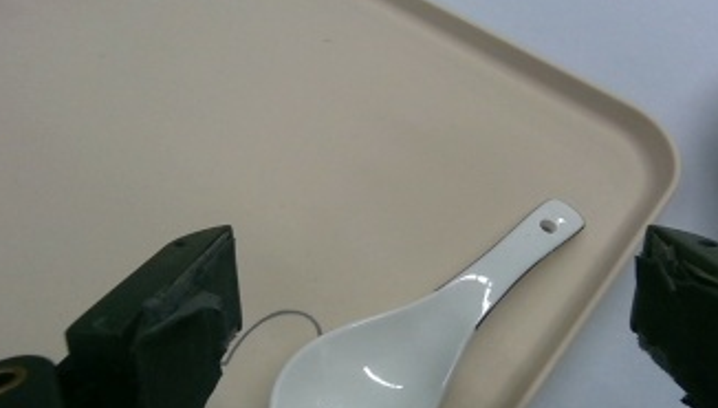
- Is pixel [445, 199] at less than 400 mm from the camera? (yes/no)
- Yes.
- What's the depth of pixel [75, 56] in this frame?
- 267 mm.
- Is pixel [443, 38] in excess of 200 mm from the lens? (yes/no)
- Yes.
